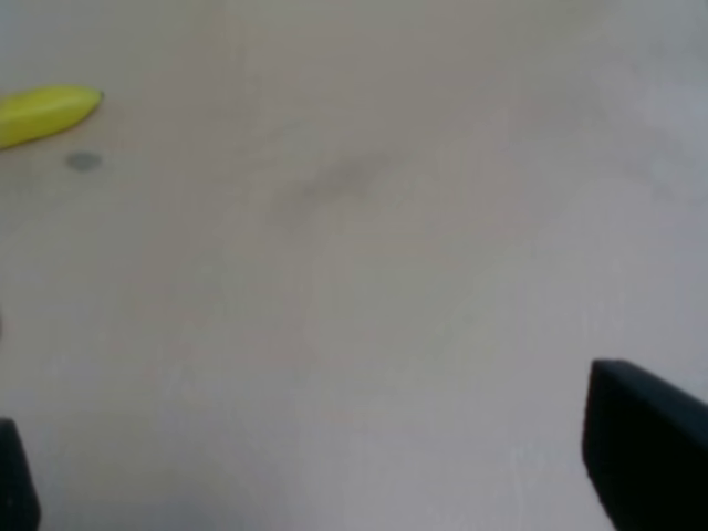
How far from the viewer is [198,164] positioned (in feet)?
1.345

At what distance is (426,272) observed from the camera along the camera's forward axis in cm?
36.6

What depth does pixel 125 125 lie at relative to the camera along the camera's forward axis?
1.405 ft

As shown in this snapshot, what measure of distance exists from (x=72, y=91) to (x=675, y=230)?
0.360 meters

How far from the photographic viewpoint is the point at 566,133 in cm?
42.8

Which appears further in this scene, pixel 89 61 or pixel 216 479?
pixel 89 61

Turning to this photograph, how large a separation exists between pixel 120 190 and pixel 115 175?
13 mm

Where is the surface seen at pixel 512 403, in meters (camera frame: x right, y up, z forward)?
(0.072, -0.059, 0.323)

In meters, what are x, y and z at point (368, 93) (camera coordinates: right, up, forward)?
(0.005, 0.123, 0.448)

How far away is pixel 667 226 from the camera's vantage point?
0.385m

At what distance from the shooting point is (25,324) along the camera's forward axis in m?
0.345

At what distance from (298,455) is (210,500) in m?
0.041

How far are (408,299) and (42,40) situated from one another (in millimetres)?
326

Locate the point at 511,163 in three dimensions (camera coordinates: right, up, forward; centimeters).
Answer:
(9.2, 7.1, 41.3)

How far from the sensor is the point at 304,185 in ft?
1.319

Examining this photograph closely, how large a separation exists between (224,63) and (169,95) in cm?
4.6

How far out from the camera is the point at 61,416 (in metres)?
0.316

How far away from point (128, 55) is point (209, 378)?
25.8 centimetres

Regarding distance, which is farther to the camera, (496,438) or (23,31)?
(23,31)

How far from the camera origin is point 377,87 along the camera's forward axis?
1.483 feet

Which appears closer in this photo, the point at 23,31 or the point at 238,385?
the point at 238,385
